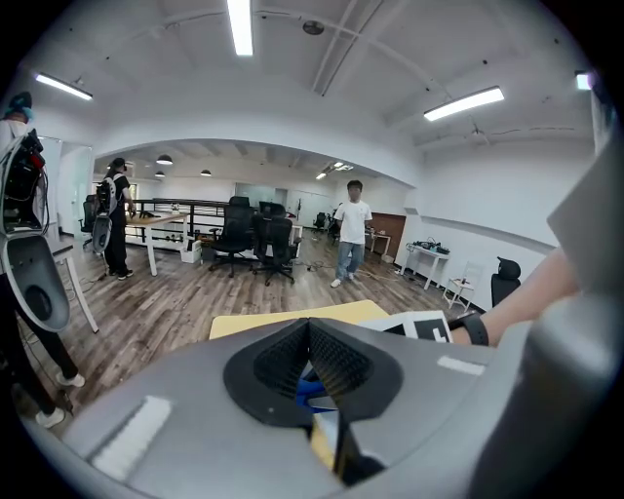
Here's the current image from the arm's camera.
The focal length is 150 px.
[request] What depth does the camera see the surface at (314, 129) at, in meters? Roughly is fine.
[reply] Roughly 2.3 m
[request] distance from camera to the surface at (299, 167), in meters? Roughly is fine.
[reply] Roughly 4.8 m
[request] In three-dimensional space, how far apart are the surface at (397, 160) and the surface at (217, 134), in meters? Roughly is fine.
[reply] Roughly 3.7 m
[request] Could you estimate how far the surface at (217, 134) is from the camera, in meters? Roughly is fine.
[reply] Roughly 2.0 m
[request] Measure the straight-line distance from the surface at (404, 241) to the surface at (229, 129). Answer in meters. Roughly is fine.
[reply] Roughly 4.8 m
